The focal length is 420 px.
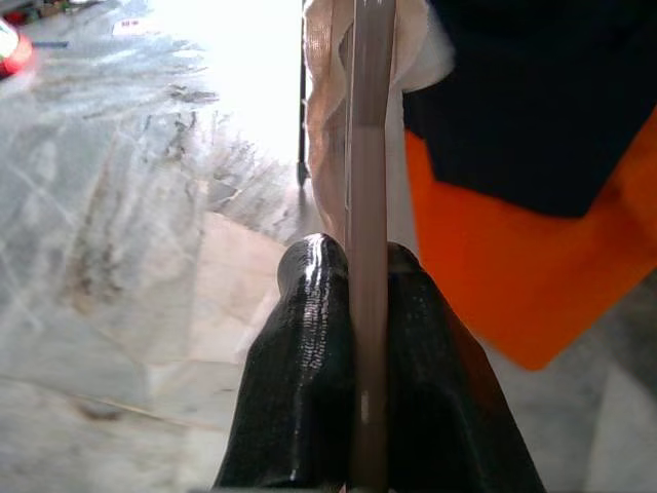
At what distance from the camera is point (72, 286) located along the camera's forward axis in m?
0.906

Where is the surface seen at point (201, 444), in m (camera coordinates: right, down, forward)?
(-0.216, 0.351, 0.723)

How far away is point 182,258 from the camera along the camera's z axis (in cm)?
94.6

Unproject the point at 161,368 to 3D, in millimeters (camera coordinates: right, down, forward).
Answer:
(-315, 242, 801)

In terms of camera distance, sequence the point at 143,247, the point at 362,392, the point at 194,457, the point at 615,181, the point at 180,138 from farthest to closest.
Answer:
the point at 180,138 > the point at 143,247 > the point at 194,457 > the point at 615,181 > the point at 362,392

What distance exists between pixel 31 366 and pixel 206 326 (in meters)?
0.342

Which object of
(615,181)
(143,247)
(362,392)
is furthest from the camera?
(143,247)

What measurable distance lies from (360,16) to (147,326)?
0.878m

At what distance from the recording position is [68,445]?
749 mm

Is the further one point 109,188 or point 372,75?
point 109,188

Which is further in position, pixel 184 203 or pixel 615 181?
pixel 184 203

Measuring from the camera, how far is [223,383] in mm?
780

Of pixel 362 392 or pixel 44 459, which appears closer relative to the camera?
pixel 362 392

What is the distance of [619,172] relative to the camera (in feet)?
1.286

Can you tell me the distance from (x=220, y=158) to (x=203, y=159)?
0.148 ft

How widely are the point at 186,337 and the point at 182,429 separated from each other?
17.2 cm

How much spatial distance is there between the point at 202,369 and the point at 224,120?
2.530 ft

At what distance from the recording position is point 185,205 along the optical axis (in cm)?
104.5

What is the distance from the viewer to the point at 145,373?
797mm

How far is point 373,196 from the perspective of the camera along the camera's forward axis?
0.076m

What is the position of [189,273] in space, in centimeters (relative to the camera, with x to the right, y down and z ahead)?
(-30.1, 7.0, 92.0)

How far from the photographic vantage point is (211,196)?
1.065 metres

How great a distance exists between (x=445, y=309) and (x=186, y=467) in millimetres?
780
